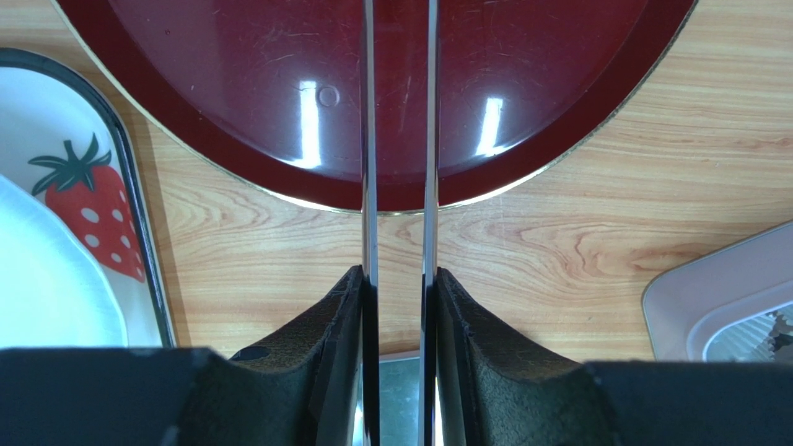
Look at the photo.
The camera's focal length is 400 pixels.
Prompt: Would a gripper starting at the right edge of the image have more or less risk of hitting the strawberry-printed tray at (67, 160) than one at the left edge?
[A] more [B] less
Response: B

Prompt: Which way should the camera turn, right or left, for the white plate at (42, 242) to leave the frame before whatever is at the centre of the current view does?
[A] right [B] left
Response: A

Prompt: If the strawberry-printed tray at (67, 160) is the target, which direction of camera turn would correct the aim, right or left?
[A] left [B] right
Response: A

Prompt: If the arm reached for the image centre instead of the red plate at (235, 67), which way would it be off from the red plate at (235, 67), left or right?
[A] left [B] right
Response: B

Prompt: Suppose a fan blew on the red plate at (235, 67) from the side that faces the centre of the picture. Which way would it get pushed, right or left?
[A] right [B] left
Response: B

